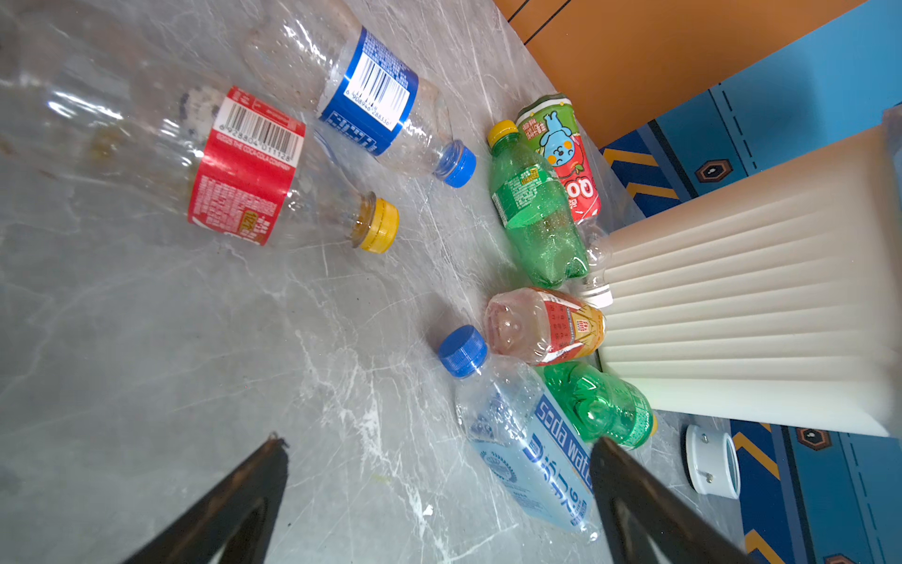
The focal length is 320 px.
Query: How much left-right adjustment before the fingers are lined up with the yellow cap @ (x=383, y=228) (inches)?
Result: left 1 inch
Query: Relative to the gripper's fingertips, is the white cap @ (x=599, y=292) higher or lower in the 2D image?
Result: higher
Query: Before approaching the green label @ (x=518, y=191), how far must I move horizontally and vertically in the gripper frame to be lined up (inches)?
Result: right 3 inches, up 1 inch
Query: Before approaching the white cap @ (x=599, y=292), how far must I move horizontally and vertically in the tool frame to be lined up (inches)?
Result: right 7 inches, down 3 inches
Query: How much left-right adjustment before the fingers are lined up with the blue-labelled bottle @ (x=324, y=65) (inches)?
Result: left 2 inches
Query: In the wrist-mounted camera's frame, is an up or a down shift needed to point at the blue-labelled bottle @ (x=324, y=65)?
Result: up
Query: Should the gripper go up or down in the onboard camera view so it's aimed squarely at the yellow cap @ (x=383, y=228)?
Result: up
